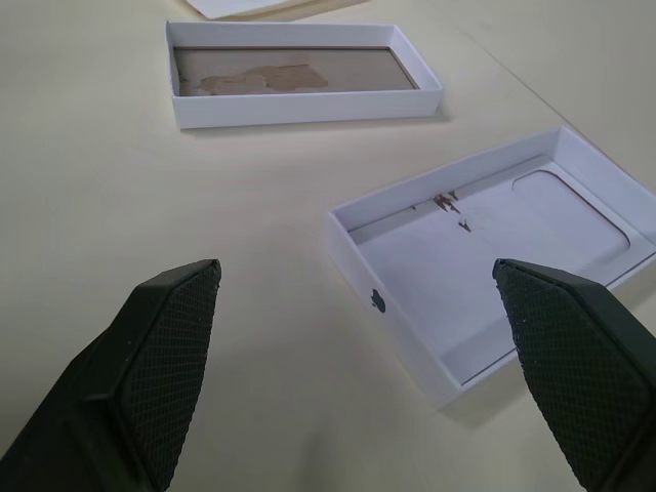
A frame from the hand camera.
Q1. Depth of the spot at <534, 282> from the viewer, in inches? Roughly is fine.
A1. The spot at <534, 282> has a depth from the camera of 3 inches.

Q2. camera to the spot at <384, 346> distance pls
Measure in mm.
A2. From the viewpoint of this photo, the spot at <384, 346> is 171 millimeters away.

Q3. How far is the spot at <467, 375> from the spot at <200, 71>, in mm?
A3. The Euclidean distance from the spot at <467, 375> to the spot at <200, 71> measures 253 millimeters.

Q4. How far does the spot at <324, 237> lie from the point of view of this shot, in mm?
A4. Seen from the camera, the spot at <324, 237> lies at a depth of 200 millimeters.

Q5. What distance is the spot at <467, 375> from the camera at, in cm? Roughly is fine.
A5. The spot at <467, 375> has a depth from the camera of 16 centimeters.

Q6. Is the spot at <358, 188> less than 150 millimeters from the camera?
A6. No.

